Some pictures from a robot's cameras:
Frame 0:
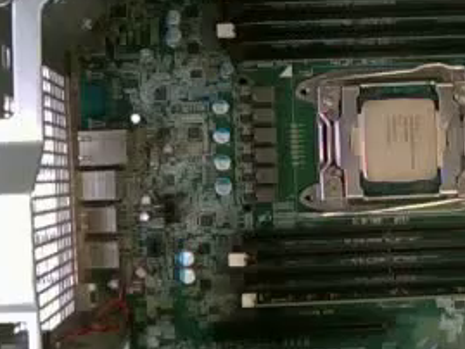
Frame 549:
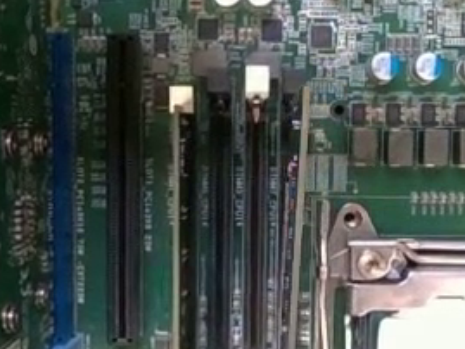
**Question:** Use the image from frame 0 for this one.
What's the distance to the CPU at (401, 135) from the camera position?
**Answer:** 35.1 centimeters.

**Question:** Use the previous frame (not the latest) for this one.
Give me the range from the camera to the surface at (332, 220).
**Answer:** 35.7 centimeters.

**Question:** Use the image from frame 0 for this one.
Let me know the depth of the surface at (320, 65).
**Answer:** 35.9 centimeters.

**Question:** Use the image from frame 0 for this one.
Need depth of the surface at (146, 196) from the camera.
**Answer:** 34.7 centimeters.

